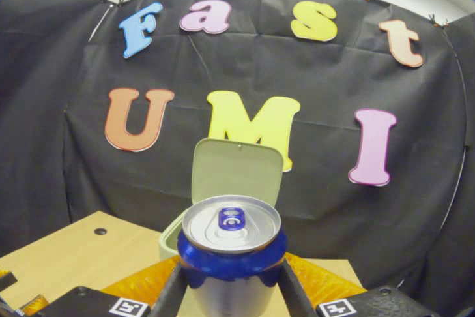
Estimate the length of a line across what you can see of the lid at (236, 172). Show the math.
Real span ≈ 18.9 cm
Opposite edges: (192, 170), (282, 175)
Span in the image = sqrt((282 - 192)^2 + (175 - 170)^2) = 90 px
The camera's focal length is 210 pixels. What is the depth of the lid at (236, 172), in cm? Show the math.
Depth = focal length * real span / span in the image = 210 * 18.9 / 90 = 44.1 cm
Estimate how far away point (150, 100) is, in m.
0.771
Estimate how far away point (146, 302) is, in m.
0.071
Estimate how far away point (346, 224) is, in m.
0.683
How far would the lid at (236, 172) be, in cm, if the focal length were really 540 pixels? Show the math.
Depth = focal length * real span / span in the image = 540 * 18.9 / 90 = 113.4 cm
